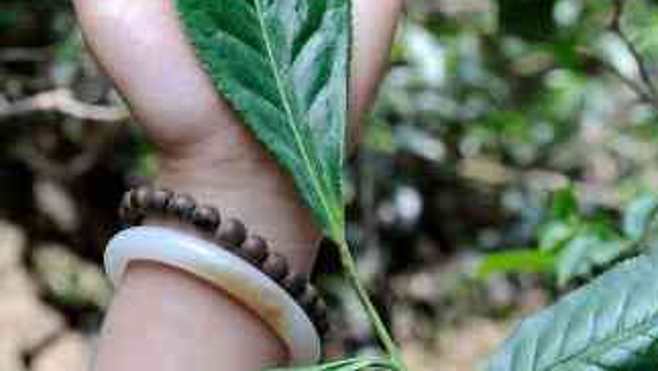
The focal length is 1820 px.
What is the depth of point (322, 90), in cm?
57.6
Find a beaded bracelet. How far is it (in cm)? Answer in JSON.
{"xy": [227, 239], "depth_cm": 58.3}
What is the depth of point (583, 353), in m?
0.551
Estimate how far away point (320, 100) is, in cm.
57.5
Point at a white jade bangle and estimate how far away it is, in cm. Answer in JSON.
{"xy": [223, 280], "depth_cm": 58.2}
